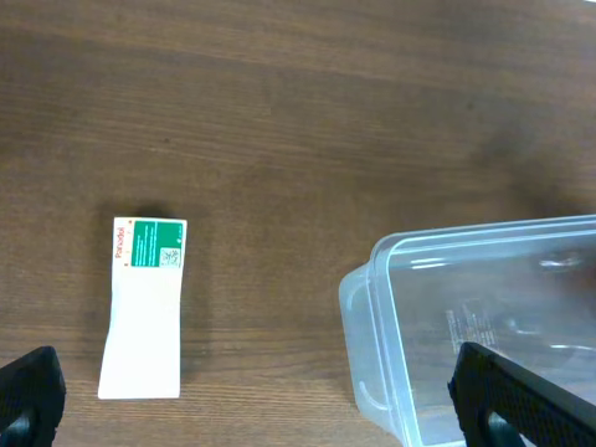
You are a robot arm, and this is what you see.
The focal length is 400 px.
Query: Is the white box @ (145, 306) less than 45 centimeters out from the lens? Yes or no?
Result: Yes.
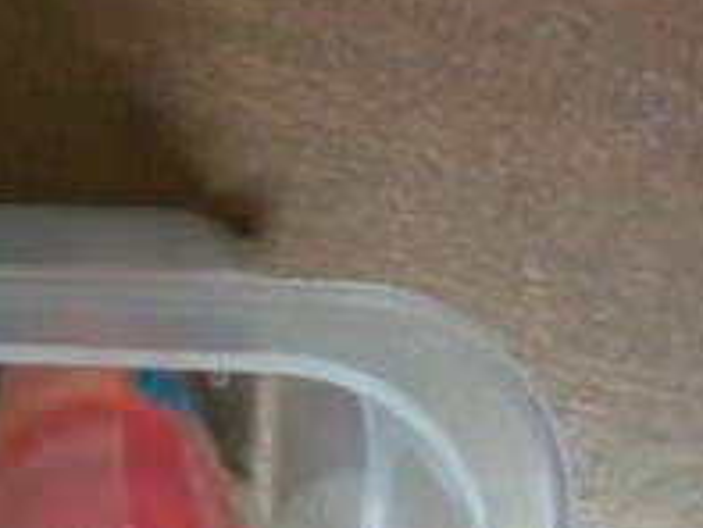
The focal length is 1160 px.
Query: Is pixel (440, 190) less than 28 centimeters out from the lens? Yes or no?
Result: Yes.
